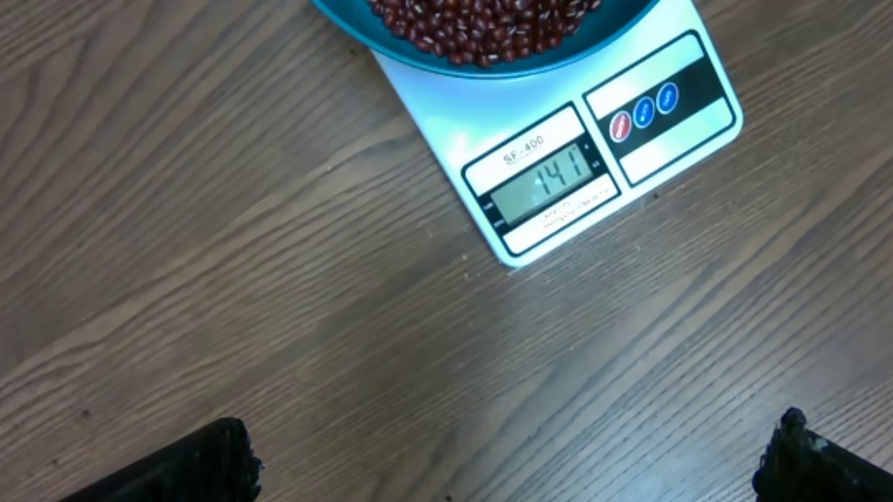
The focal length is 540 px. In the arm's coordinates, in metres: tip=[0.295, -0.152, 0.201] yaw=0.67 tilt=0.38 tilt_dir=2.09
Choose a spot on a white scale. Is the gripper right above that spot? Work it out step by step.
White scale: pixel (555, 143)
Going straight down, the gripper lands at: (494, 289)
Gap right in the image ~ 0.031 m
Gap up in the image ~ 0.079 m
Image right, in the arm's axes = (cos(yaw), sin(yaw)) = (cos(0.67), sin(0.67)) = (0.784, 0.621)
Image up, in the arm's axes = (-sin(yaw), cos(yaw)) = (-0.621, 0.784)
Move = gap right * image right + gap up * image up = 0.031 * (0.784, 0.621) + 0.079 * (-0.621, 0.784) = (-0.025, 0.081) m
Goal = tip + move = (0.295, -0.152) + (-0.025, 0.081) = (0.270, -0.071) m
Distance to move = sqrt((-0.025)**2 + 0.081**2) = 0.085 m
Lined up (within 0.02 m)? 0.085 >= 0.02, so no
